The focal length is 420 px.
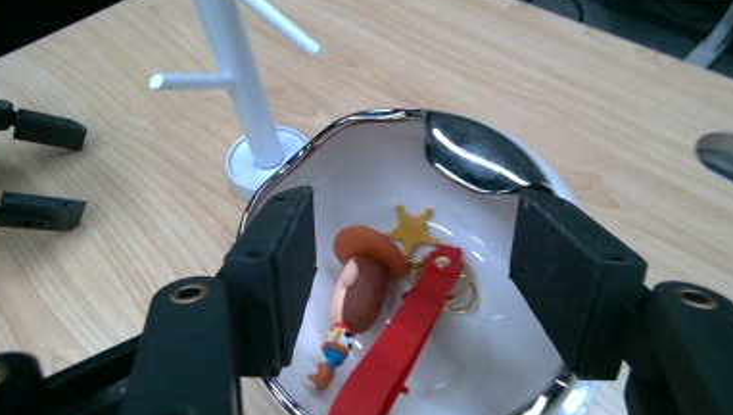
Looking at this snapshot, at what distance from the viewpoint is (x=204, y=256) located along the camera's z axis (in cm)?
26.0

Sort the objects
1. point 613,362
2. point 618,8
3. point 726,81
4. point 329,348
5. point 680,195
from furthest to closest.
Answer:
1. point 618,8
2. point 726,81
3. point 680,195
4. point 329,348
5. point 613,362

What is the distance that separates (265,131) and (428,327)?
6.11 inches

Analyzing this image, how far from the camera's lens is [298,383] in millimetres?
155

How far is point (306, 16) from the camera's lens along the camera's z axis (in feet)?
1.31

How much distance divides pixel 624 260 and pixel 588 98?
11.43 inches

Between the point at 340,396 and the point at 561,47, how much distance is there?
0.34 metres

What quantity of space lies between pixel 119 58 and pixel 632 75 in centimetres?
44.4

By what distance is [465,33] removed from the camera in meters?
0.37

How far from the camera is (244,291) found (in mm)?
71

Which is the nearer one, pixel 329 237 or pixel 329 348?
pixel 329 348

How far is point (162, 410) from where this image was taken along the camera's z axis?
47 mm

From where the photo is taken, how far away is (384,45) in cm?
36.6

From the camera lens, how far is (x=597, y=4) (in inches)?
56.12

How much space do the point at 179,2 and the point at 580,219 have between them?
476 millimetres

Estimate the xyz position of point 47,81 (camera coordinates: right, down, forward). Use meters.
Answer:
(-0.281, -0.111, 0.375)

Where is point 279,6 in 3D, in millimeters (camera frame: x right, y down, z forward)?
(-86, -198, 413)

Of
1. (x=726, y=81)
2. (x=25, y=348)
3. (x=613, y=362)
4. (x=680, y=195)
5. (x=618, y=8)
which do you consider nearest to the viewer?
(x=613, y=362)

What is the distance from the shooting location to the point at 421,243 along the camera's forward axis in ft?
0.72

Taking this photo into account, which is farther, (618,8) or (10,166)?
(618,8)

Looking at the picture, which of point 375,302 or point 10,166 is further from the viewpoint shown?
point 10,166

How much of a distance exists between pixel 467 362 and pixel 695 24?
1.69 metres

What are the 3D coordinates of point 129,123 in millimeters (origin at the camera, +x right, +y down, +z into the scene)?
(-187, -66, 335)
